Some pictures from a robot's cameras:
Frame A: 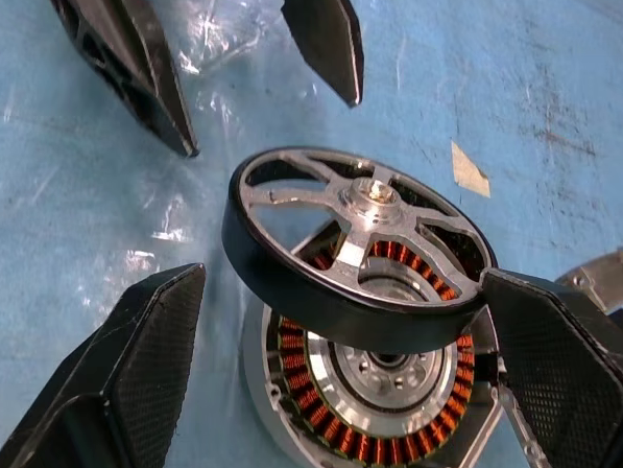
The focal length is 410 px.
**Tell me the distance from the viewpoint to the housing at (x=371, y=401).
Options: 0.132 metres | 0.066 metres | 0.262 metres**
0.132 metres

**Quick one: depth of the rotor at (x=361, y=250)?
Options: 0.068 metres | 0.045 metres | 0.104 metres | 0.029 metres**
0.104 metres

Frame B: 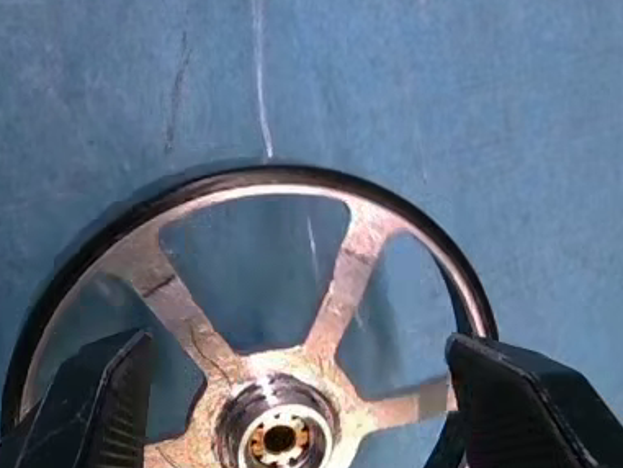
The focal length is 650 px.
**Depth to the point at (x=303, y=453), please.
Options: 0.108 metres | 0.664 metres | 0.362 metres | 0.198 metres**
0.108 metres

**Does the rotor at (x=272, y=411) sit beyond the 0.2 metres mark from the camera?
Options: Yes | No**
No

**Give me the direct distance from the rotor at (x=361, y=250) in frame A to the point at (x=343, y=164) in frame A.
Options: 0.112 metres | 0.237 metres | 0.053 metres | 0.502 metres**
0.053 metres

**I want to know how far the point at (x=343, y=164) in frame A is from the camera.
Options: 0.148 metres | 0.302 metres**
0.148 metres

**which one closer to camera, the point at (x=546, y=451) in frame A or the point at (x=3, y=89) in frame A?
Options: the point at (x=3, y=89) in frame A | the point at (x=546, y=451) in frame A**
the point at (x=546, y=451) in frame A

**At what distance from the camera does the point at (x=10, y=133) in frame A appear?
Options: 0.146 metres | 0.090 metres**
0.146 metres

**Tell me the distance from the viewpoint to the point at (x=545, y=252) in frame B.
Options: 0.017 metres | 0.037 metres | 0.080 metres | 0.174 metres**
0.174 metres

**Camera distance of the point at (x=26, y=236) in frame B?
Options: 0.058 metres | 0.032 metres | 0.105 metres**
0.105 metres

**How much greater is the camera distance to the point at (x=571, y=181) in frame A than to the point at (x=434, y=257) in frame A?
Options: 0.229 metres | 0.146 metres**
0.146 metres

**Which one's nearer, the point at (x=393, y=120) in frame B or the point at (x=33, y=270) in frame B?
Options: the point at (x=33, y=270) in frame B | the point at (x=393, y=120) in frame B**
the point at (x=33, y=270) in frame B

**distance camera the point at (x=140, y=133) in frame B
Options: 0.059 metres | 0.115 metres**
0.115 metres

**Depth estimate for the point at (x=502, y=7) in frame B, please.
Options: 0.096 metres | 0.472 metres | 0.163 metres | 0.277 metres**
0.163 metres

